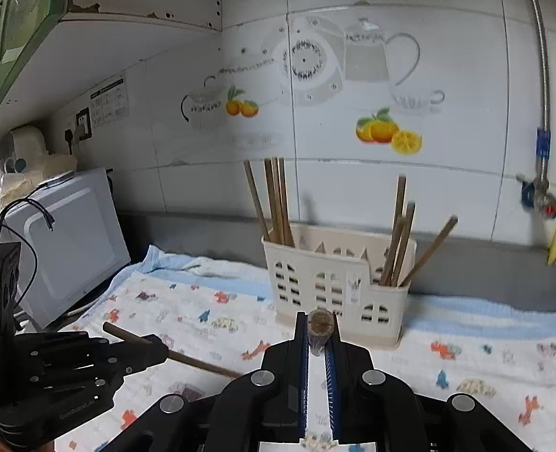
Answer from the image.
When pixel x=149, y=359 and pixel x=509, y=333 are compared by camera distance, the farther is pixel x=509, y=333.
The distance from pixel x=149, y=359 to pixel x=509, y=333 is 18.7 inches.
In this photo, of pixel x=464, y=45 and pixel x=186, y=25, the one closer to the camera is pixel x=464, y=45.
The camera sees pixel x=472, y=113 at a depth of 12.8 inches.
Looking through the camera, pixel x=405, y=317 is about 15.9 inches away.
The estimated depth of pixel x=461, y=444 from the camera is 1.7 inches.
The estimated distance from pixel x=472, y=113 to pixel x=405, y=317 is 12.9 inches.
